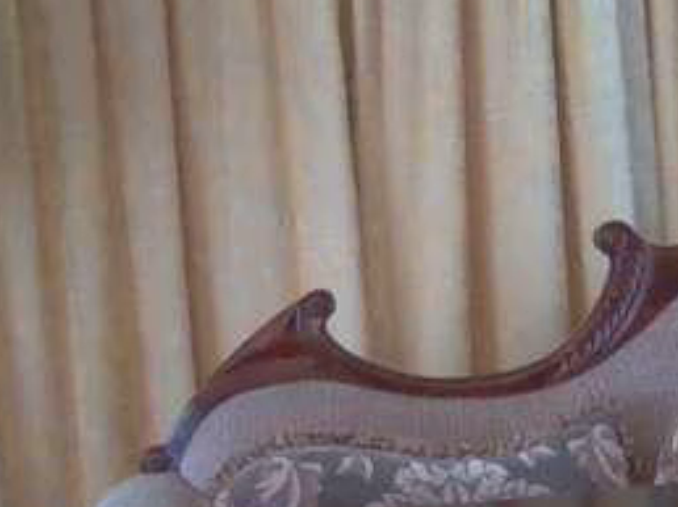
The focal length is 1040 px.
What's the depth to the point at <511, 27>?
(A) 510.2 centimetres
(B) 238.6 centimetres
(B) 238.6 centimetres
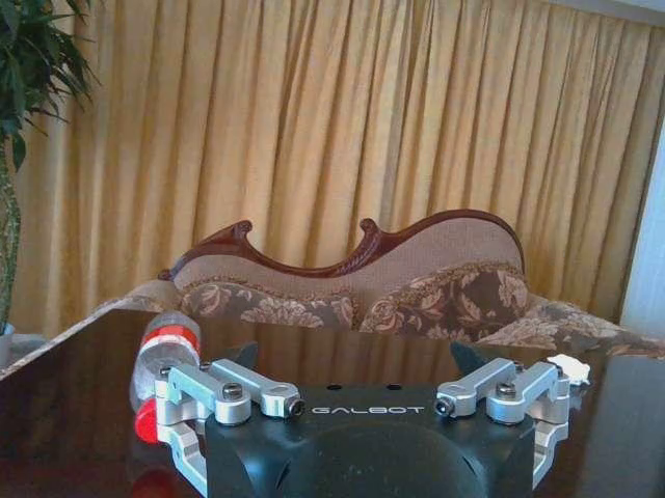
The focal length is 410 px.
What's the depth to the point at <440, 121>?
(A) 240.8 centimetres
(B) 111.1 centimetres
(A) 240.8 centimetres
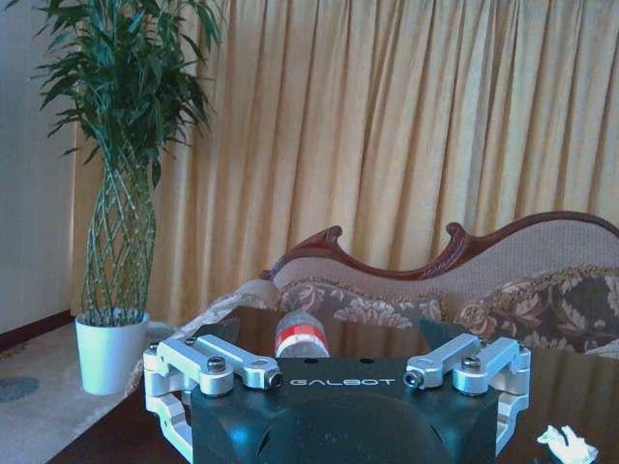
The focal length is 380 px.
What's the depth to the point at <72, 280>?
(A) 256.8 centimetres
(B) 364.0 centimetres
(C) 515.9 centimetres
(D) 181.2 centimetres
(A) 256.8 centimetres
